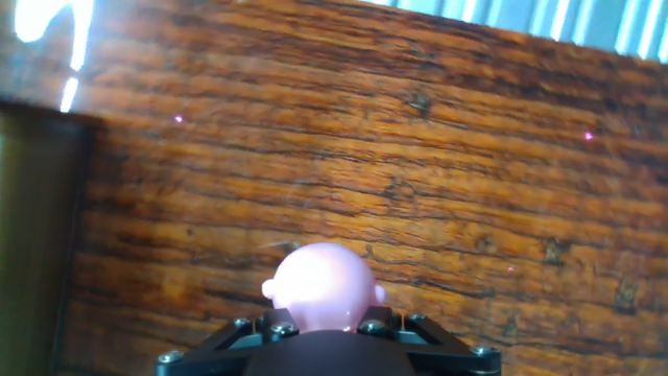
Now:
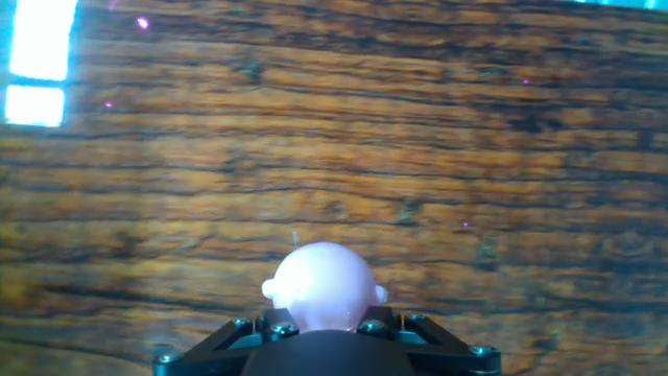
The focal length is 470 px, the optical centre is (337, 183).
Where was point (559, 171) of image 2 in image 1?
out of view
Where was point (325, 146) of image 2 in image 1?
[481, 181]
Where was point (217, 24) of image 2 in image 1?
[395, 60]
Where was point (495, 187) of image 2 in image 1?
[638, 235]
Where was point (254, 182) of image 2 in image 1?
[411, 208]
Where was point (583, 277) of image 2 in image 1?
out of view
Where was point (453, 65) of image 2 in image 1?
[608, 118]
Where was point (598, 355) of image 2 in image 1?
out of view
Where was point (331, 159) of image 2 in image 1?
[486, 194]
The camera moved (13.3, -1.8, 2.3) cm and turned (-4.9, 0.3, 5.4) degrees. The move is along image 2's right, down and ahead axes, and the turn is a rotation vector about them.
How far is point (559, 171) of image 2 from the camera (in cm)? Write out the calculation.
Match in image 1: out of view, so can't triangulate
Estimated depth ≈ 40.1 cm
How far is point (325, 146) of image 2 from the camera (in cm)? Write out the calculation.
Match in image 1: (481, 181)
Lens distortion: small
Corrected for the turn = (481, 181) rotated by (4.9, -0.3, -5.4) degrees = (476, 127)
Disparity in x = 476 - 325 = 151 px
Pixels from centre = 476 - 337 = 139 px
Depth = (focal length * move right - pixels from centre * move ahead) / disparity = (470 * 13.3 - 139 * 2.3) / 151 = (6251 - 319.7) / 151 = 5931.3 / 151 = 39.3 cm
